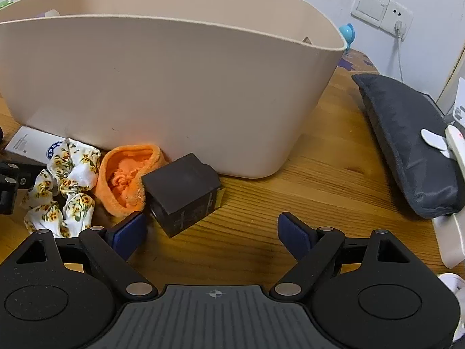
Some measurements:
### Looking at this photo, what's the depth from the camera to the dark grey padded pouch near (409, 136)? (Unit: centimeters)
20.7 centimeters.

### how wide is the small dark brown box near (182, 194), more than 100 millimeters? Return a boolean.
False

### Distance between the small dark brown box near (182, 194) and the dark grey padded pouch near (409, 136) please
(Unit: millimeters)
236 millimeters.

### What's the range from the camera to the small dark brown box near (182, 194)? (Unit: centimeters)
14.6 centimeters.

